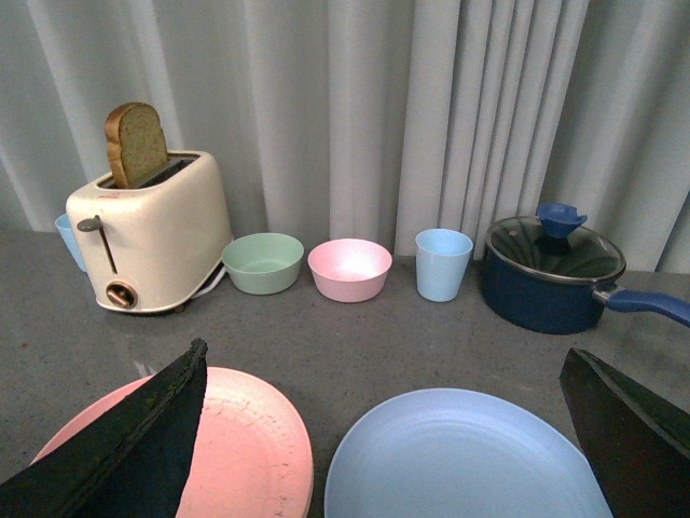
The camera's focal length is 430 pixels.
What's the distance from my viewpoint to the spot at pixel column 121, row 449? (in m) 0.067 meters from the camera.
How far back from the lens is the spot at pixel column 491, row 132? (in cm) Roughly 55.4 centimeters.
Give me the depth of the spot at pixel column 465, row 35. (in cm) Estimated at 50.1 centimeters.
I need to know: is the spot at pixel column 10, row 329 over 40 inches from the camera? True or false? False
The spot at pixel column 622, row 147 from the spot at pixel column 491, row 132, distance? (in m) Just about 0.181 meters.
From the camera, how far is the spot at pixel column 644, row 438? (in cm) Looks like 7.6 centimeters.
